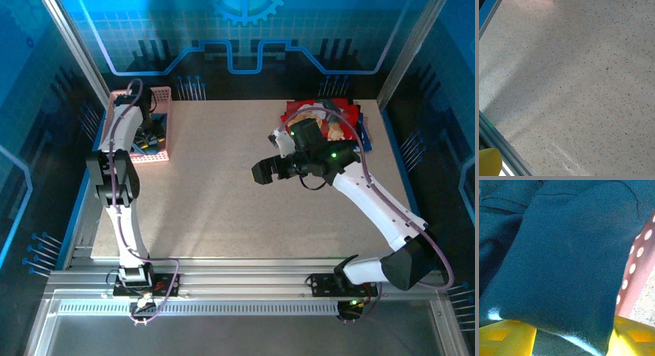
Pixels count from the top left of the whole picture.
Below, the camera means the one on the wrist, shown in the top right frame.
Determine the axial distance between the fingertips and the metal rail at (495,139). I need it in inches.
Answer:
10.6 in.
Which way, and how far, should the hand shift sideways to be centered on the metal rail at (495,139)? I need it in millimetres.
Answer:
Left by 229 mm.
